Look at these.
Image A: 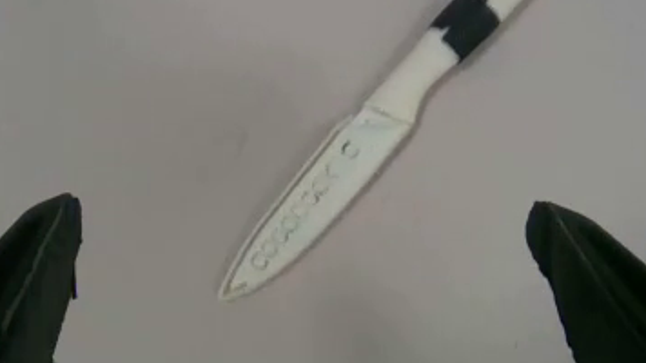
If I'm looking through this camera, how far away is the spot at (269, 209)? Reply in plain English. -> Along the camera's viewing axis, the spot at (269, 209) is 27.9 cm out.
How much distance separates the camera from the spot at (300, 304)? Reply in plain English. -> The depth at the spot at (300, 304) is 27.0 cm.
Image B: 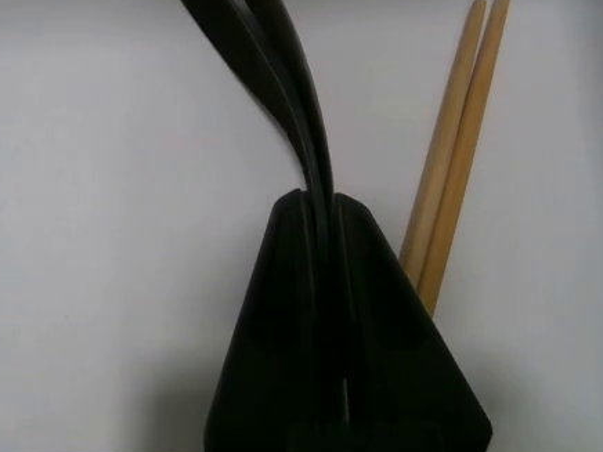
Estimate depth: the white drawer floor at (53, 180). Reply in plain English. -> The picture puts the white drawer floor at (53, 180) at a depth of 13.4 cm.
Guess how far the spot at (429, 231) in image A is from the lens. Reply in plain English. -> The distance from the camera to the spot at (429, 231) in image A comes out to 28.1 cm.
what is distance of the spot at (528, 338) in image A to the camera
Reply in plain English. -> The estimated depth of the spot at (528, 338) in image A from the camera is 27.0 cm.
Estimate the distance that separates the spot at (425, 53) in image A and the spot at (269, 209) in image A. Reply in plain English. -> The spot at (269, 209) in image A lies at a distance from the spot at (425, 53) in image A of about 10.3 cm.
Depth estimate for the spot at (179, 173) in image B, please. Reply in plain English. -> The range from the camera to the spot at (179, 173) in image B is 13.8 cm.
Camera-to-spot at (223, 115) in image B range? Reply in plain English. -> By my estimate, the spot at (223, 115) in image B is 13.9 cm from the camera.
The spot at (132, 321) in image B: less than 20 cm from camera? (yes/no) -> Yes
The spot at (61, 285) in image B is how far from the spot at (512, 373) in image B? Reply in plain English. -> Taking depth into account, the spot at (512, 373) in image B and the spot at (61, 285) in image B are 14.0 cm apart.
